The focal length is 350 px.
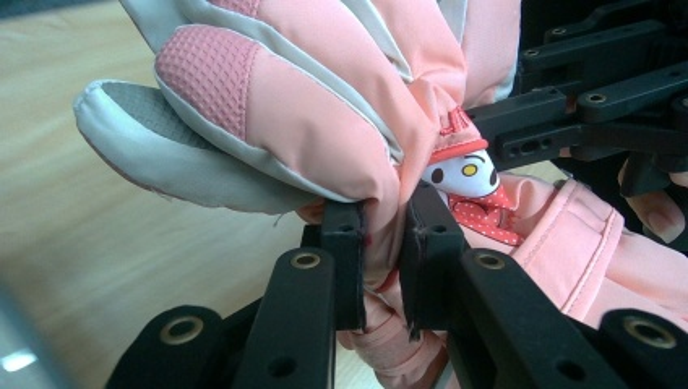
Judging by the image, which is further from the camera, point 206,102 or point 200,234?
point 200,234

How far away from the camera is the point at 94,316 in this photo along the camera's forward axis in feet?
0.718

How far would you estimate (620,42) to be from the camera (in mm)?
133

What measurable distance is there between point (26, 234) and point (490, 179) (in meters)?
0.283

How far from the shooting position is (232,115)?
77mm

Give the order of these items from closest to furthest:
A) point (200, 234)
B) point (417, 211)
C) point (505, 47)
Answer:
point (417, 211) → point (505, 47) → point (200, 234)

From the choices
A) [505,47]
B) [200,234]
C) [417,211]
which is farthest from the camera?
[200,234]

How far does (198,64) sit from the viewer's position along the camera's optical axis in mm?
75

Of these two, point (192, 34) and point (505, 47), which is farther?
point (505, 47)

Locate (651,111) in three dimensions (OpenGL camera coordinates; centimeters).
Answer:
(9.0, 2.5, -10.2)

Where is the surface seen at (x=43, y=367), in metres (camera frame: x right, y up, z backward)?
(-0.172, -0.098, -0.200)

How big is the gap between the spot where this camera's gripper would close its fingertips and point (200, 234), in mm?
194

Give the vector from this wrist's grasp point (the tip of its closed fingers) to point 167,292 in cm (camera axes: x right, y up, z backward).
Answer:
(-12.9, -5.9, -12.5)

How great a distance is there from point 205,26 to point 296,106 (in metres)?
0.027

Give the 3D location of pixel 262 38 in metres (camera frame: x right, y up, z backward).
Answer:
(-0.019, 0.036, -0.079)

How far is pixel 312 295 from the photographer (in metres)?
0.060

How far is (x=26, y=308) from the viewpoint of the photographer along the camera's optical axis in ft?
0.692

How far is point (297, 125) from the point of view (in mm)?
80

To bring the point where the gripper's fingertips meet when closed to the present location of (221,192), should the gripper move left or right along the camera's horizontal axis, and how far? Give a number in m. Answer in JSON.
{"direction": "left", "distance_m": 0.040}

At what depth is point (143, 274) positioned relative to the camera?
0.239 m

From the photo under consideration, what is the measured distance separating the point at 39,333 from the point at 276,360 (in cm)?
24.1

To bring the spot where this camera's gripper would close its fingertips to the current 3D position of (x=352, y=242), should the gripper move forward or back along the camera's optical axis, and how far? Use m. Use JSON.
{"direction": "back", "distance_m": 0.036}

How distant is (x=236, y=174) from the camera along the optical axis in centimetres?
8.7

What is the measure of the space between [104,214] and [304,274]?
247 mm

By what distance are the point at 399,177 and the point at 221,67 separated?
0.166 feet
